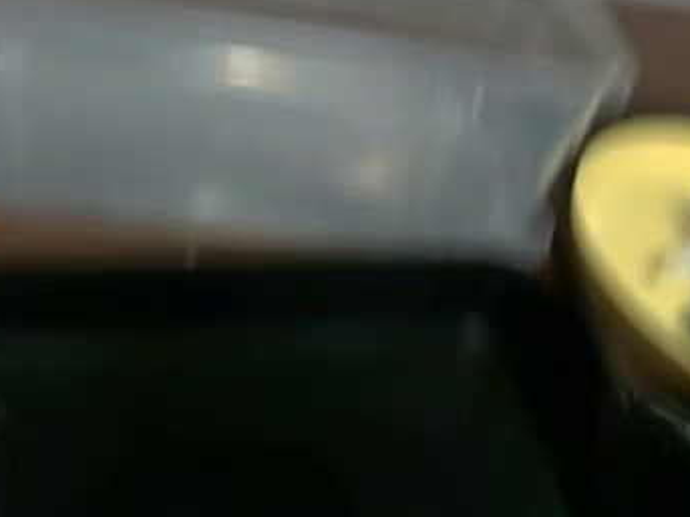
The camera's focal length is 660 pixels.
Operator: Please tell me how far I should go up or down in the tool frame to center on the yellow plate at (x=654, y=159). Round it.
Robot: down: 3 in
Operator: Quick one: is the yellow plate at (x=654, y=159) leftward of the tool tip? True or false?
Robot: false
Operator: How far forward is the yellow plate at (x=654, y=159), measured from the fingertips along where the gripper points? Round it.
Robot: 10 in
